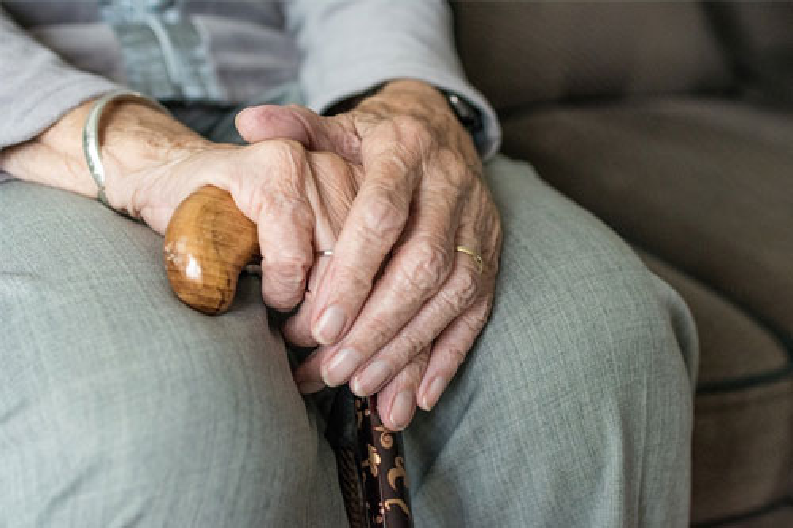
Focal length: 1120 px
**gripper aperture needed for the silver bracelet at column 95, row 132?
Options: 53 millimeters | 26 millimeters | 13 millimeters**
53 millimeters

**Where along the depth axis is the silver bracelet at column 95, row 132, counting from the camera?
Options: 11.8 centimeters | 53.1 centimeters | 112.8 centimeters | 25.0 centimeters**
53.1 centimeters

